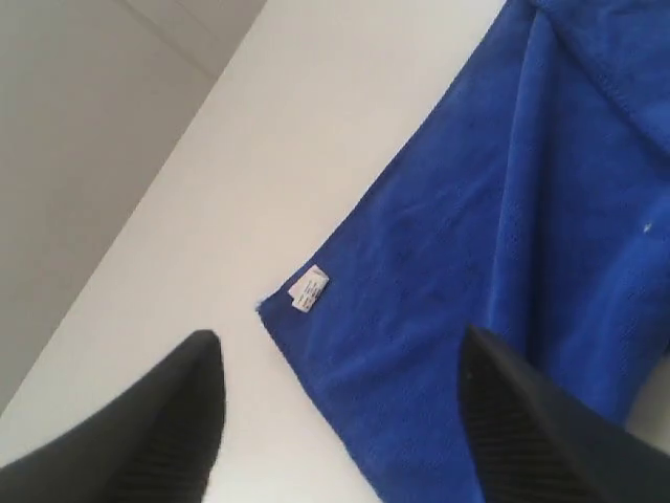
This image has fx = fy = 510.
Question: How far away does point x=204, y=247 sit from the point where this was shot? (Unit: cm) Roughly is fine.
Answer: about 49 centimeters

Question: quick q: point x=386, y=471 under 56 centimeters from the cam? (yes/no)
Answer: yes

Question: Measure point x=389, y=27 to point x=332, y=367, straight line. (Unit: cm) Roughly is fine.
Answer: about 29 centimeters

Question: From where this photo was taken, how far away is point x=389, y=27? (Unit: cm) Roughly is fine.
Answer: about 45 centimeters

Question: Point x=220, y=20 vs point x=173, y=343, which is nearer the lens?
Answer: point x=173, y=343

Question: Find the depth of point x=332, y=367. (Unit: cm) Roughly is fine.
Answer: about 34 centimeters

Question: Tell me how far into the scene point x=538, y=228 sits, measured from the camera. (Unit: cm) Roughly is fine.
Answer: about 29 centimeters

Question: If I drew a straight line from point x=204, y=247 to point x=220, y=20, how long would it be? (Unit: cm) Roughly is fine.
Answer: about 32 centimeters

